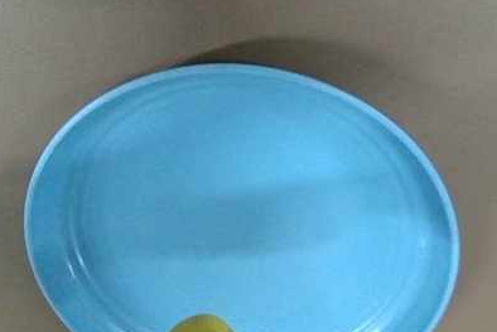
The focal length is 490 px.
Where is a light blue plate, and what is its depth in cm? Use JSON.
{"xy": [242, 193], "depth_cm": 22.8}
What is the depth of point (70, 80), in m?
0.213
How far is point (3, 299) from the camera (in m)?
0.286
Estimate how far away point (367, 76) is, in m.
0.198
